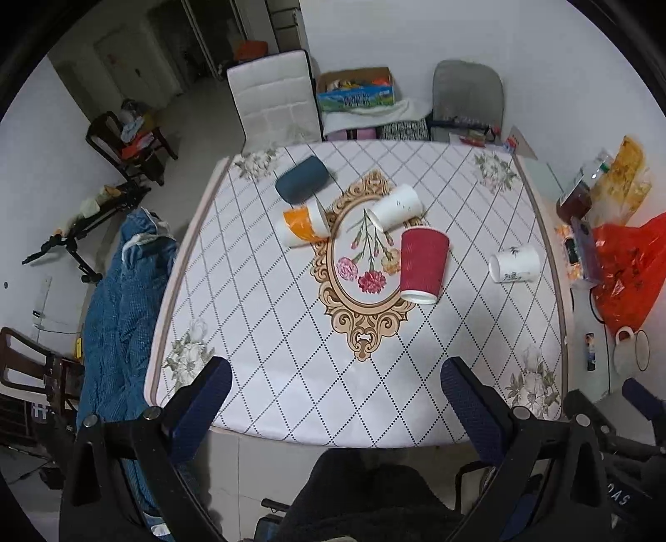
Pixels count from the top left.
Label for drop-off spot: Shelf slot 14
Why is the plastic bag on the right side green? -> It isn't green; it's red.
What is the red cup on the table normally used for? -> It is normally used for holding drinks.
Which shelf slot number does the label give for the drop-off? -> The label gives shelf slot 14.
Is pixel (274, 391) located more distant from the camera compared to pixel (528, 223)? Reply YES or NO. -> NO.
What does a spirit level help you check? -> It helps you check whether a surface is perfectly horizontal or vertical.
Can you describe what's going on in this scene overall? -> A table with a white, diamond-patterned cover stands in a tiled room, with several cups scattered on top, most of them lying on their sides. Chairs and a box of items sit on the far side, and a blue textured cloth is draped on the left. Black mechanical arms or grippers reach in from the bottom of the view.
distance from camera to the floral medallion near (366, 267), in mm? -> 472 mm.
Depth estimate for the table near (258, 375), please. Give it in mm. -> 416 mm.
